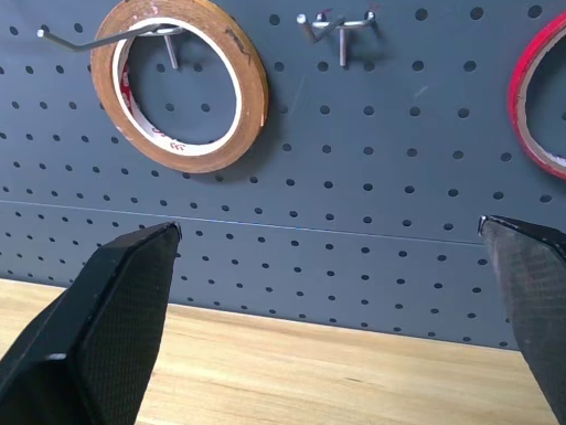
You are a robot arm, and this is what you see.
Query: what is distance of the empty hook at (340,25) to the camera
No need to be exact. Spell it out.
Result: twenty centimetres
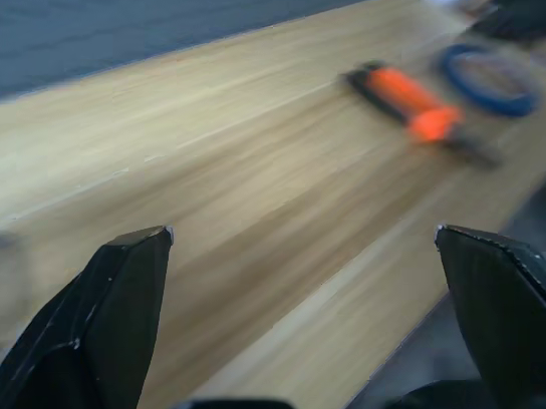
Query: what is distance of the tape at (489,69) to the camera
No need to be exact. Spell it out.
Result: forty-four centimetres
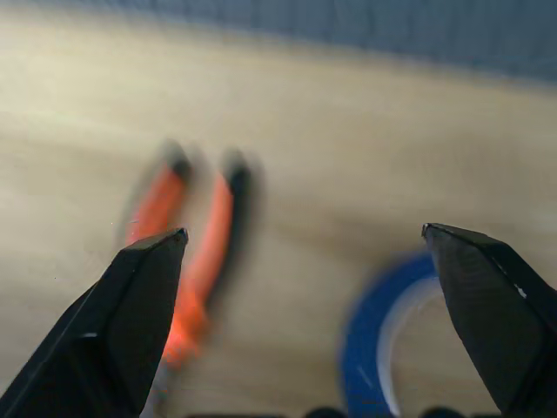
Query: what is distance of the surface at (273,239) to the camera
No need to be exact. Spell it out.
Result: seventeen centimetres
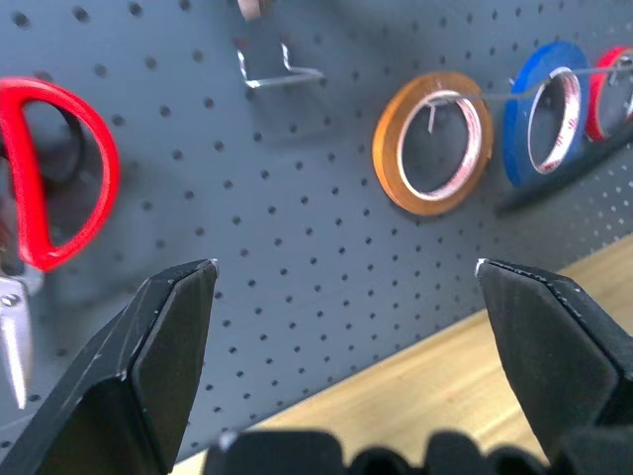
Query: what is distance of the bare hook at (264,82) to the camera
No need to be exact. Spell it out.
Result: twenty-three centimetres
